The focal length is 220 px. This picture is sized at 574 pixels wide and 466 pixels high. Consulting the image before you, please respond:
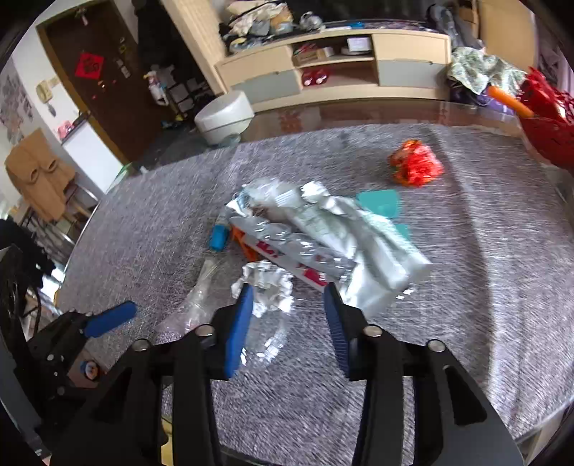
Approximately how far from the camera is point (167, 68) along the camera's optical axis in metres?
1.36

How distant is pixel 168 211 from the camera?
31.0 centimetres

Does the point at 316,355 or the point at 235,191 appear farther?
the point at 235,191

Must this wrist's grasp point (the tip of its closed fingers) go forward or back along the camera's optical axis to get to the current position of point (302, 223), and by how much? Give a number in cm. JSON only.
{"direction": "forward", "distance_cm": 4.2}

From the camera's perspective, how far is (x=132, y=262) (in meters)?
0.27

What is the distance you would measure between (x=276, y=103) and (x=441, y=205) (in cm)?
142.4

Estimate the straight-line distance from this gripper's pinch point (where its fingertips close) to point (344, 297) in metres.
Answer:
0.04

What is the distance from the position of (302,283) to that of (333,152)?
0.584ft

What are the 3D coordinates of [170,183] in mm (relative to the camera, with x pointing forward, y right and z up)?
(360, -214, 96)

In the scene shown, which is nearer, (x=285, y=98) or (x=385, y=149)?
(x=385, y=149)

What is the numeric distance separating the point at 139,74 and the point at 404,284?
8.646 ft

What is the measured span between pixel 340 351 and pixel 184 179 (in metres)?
0.37

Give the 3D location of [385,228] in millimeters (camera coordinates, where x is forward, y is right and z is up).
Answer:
(146, 70, 5)

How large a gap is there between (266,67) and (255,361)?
58.49 inches

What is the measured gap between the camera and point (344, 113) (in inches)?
13.40

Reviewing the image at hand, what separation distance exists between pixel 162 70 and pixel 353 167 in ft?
7.29

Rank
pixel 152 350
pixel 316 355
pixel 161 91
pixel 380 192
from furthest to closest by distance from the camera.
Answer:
pixel 161 91 → pixel 380 192 → pixel 316 355 → pixel 152 350

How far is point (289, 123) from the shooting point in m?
0.36

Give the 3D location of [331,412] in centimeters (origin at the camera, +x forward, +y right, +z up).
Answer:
(11.7, 3.2, -12.6)

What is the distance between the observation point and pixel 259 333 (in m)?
0.17

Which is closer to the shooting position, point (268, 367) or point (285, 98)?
point (268, 367)

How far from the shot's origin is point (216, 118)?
3.334 ft

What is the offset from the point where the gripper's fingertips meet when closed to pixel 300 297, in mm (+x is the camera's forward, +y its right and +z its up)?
(48, 10, -14)

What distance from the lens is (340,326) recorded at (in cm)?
8.5

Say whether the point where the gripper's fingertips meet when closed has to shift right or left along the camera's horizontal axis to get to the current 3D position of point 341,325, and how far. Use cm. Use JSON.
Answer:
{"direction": "right", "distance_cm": 2.1}

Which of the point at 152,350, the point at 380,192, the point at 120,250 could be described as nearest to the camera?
the point at 152,350

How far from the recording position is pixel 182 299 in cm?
20.8
